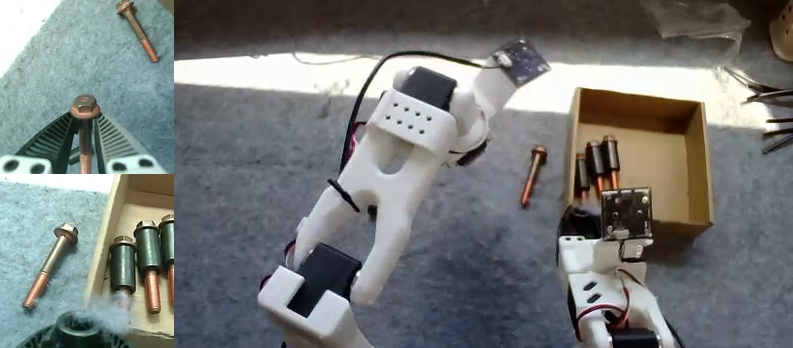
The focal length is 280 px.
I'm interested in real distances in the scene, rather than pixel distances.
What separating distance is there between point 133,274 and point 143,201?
8.8 centimetres

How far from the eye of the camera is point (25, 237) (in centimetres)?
23.8

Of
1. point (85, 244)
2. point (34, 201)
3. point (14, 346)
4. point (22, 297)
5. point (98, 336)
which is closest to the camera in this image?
point (98, 336)

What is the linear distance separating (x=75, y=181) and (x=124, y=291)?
131mm

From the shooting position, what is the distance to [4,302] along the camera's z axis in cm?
20.5

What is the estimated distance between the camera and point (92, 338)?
0.110 metres

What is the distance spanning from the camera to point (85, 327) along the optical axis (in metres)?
0.116

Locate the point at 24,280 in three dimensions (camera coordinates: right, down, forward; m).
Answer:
(-0.048, 0.015, 0.215)

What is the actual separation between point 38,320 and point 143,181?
0.500 ft

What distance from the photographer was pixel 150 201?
257mm

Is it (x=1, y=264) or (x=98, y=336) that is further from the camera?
(x=1, y=264)

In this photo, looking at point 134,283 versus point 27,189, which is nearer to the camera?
point 134,283

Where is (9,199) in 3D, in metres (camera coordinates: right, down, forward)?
(-0.070, -0.055, 0.263)

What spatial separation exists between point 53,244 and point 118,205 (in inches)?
2.42

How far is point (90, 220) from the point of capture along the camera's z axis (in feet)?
0.812

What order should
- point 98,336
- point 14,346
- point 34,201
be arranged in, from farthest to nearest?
point 34,201 → point 14,346 → point 98,336

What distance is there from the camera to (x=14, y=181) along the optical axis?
0.905 feet

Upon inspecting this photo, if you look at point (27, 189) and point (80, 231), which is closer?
point (80, 231)

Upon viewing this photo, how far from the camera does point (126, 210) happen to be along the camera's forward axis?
252 millimetres

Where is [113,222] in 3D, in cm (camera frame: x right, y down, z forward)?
(1.9, -2.8, 20.5)

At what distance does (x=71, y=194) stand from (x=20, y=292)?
108 mm

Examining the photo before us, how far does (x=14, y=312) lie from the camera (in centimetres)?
20.0
